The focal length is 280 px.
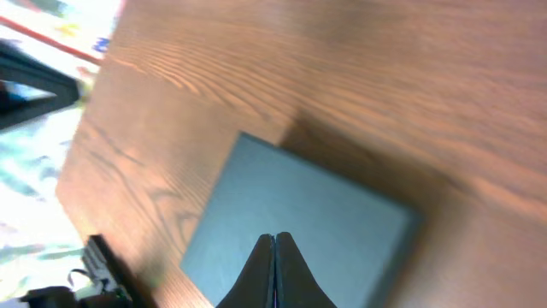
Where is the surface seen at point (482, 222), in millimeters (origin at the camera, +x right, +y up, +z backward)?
(194, -63, -252)

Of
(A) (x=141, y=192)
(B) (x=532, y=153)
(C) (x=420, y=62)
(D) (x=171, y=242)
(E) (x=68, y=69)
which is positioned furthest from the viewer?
(E) (x=68, y=69)

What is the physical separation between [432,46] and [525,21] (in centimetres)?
7.5

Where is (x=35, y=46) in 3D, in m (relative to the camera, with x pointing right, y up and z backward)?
(-0.788, 0.355, -0.919)

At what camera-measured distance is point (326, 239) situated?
0.787 ft

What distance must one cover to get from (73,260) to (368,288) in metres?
1.511

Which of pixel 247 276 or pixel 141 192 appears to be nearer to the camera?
pixel 247 276

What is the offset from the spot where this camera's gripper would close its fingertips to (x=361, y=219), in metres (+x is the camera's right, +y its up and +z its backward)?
(0.075, -0.020, -0.132)

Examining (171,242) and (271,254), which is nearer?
(271,254)

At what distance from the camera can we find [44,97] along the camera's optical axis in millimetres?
183

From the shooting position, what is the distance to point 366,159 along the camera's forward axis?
0.322 metres

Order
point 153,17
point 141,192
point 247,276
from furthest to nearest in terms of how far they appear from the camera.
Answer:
point 153,17 → point 141,192 → point 247,276

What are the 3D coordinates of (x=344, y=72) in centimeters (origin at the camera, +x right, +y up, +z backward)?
(9.5, 10.4, -35.8)

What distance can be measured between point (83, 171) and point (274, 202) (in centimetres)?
69.9

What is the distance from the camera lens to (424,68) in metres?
0.304

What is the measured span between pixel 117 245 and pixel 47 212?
0.789 metres

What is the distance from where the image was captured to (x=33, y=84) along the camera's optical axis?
0.171 meters

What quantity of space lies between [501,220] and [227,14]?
1.661ft

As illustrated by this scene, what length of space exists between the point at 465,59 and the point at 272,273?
31.7 cm

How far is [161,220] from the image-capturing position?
0.518 metres

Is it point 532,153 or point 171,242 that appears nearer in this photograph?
point 532,153

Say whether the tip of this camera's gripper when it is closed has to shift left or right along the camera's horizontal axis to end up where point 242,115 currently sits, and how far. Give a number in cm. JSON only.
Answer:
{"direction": "left", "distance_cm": 4.6}

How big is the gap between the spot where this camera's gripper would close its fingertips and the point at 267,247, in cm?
1.4

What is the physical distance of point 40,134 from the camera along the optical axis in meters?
0.991

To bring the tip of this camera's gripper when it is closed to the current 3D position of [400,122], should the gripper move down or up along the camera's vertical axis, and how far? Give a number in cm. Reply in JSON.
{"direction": "up", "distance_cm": 6.8}

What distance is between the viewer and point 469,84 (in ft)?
0.906

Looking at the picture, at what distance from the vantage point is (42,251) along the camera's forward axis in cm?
117.1
